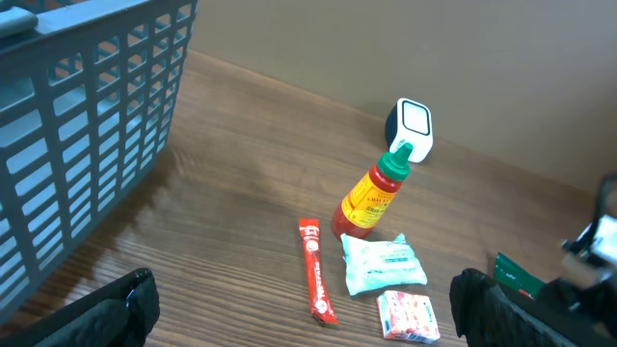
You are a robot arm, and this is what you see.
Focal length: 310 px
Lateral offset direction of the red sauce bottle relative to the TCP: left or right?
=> Hmm, right.
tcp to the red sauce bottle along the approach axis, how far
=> 11.8 in or so.
